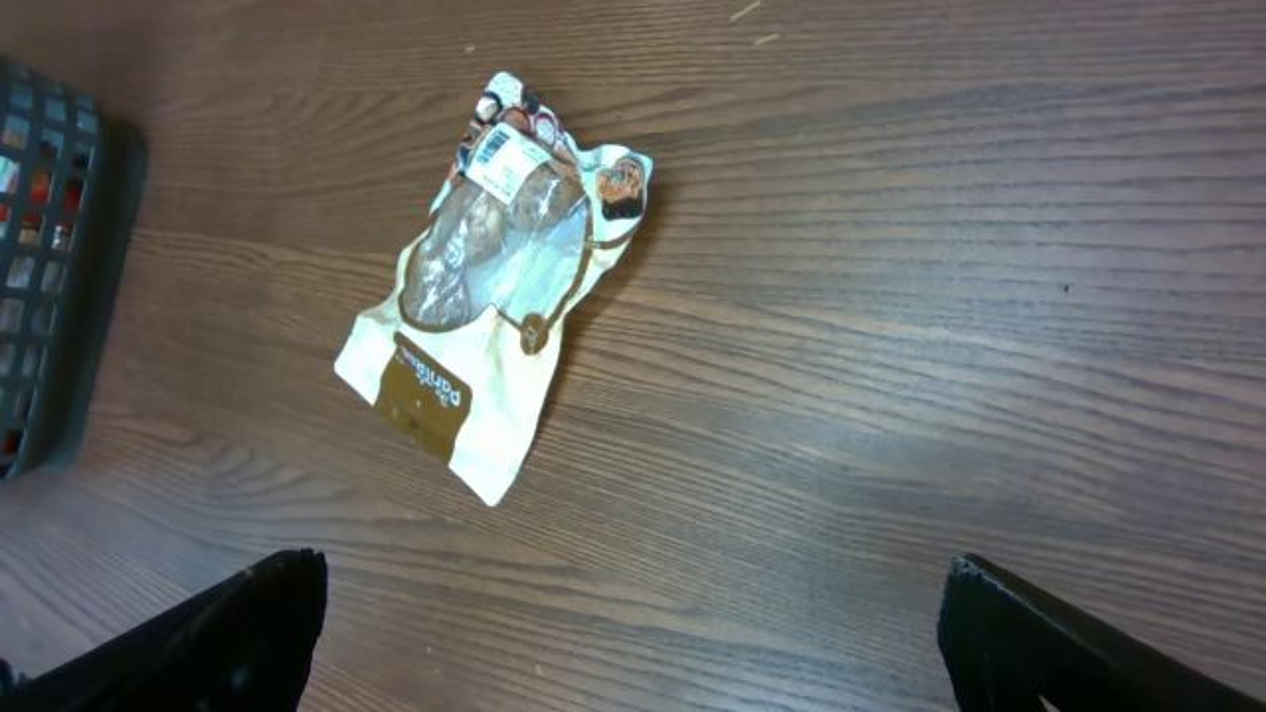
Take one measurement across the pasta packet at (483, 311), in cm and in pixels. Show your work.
Actual span ≈ 21.2 cm
Edge pixels: (413, 437), (575, 147)
Apparent span = sqrt((575 - 413)^2 + (437 - 147)^2) = 332 px
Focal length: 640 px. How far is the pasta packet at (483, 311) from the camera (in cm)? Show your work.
Distance from the camera = focal length * actual span / apparent span = 640 * 21.2 / 332 = 40.9 cm
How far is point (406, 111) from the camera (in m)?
0.461
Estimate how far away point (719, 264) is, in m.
0.352
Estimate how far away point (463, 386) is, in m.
0.390
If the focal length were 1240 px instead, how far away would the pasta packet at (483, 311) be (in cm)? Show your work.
Distance from the camera = focal length * actual span / apparent span = 1240 * 21.2 / 332 = 79.2 cm
